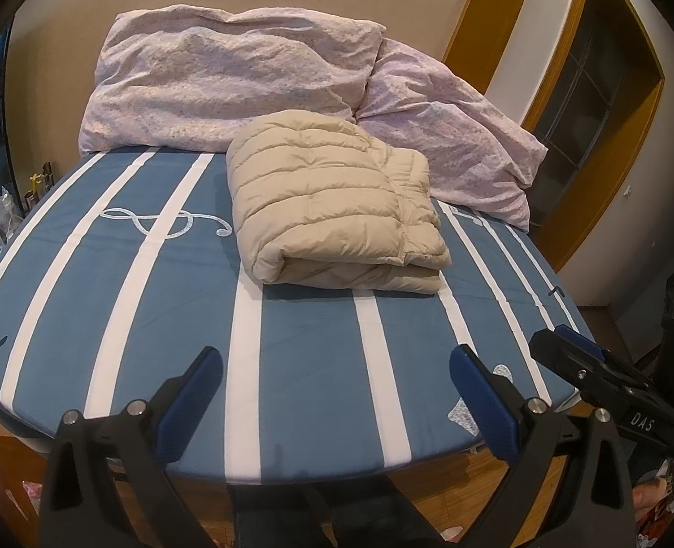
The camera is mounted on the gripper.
The direct distance between pixel x=515, y=269 and the bed seen at x=293, y=352 works out to 0.506 m.
Between pixel x=317, y=323 and pixel x=556, y=281, the lens is nearest to pixel x=317, y=323.
As far as I can tell, the bed seen at x=293, y=352 is 0.249 m from the camera.
